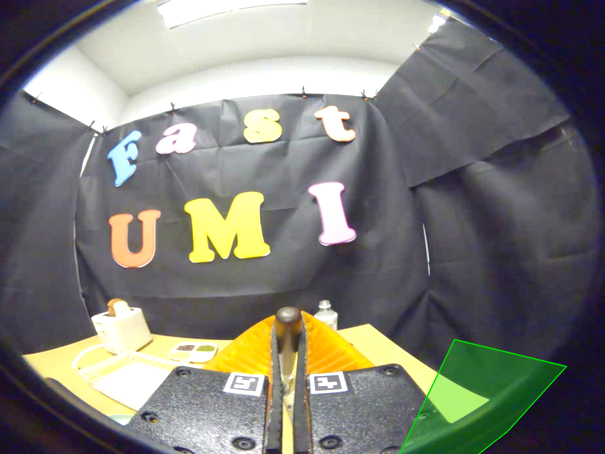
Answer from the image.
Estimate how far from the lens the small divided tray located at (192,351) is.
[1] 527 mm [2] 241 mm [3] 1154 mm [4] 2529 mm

[1]

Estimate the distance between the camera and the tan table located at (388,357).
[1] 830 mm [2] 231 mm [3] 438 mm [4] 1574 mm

[3]

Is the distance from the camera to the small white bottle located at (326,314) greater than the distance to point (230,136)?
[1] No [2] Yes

[1]

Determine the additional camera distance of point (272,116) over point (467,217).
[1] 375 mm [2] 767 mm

[1]

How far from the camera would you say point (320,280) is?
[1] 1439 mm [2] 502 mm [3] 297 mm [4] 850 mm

[4]

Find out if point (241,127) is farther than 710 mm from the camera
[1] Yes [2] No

[1]

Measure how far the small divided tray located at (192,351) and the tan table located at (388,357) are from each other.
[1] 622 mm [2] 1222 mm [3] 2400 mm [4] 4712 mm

[1]

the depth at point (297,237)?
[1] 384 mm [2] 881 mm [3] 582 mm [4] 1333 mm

[2]

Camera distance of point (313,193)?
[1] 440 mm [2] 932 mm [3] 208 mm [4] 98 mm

[2]

